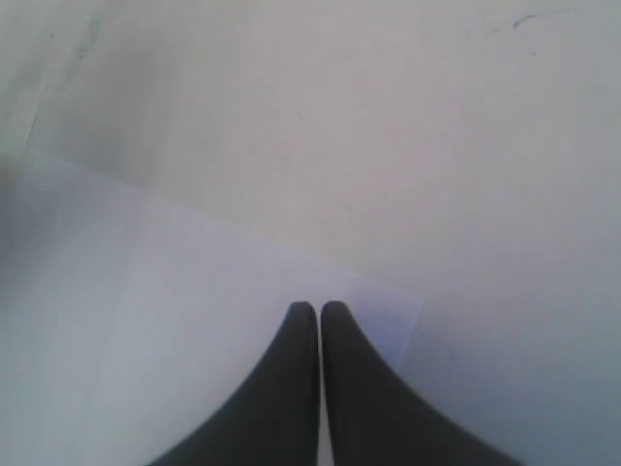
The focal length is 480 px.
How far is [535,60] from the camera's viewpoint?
130mm

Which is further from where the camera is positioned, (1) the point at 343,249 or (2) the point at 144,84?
(2) the point at 144,84

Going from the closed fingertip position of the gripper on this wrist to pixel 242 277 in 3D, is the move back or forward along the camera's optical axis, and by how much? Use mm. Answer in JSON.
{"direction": "forward", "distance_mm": 32}

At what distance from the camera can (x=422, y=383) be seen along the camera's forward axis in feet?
0.39

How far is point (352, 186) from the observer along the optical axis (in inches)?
5.65

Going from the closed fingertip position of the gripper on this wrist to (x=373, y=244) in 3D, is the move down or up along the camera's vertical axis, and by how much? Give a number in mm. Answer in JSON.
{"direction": "up", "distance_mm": 25}

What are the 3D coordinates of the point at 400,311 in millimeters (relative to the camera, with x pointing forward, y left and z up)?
(127, -24, -26)

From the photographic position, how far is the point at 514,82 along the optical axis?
131mm

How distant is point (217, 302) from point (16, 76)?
0.19 metres

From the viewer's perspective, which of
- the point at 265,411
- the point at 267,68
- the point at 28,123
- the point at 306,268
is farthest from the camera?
the point at 28,123

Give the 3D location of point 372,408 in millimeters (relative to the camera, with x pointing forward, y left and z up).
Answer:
(71, -9, -29)

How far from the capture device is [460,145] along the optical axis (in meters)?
0.13

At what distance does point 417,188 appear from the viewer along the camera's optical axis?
13.4cm

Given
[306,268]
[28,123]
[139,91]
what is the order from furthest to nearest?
1. [28,123]
2. [139,91]
3. [306,268]

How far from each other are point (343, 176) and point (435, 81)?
0.126 feet

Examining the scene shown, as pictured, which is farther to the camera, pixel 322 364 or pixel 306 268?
pixel 306 268

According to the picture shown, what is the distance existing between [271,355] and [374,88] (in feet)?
0.31

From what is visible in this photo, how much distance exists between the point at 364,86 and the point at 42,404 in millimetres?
160

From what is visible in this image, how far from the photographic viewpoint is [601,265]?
109mm

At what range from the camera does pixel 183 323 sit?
157 mm

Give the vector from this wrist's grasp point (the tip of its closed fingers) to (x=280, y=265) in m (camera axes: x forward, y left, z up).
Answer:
(0.027, 0.010, 0.018)

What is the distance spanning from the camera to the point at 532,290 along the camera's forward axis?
0.374 feet

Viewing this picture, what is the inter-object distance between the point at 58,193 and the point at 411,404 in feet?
0.60

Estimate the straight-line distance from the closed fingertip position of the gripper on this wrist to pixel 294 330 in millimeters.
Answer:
24

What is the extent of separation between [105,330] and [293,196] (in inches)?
3.34

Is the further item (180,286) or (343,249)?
(180,286)

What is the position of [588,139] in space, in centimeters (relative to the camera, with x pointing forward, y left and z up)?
(11.8, -6.8, 1.8)
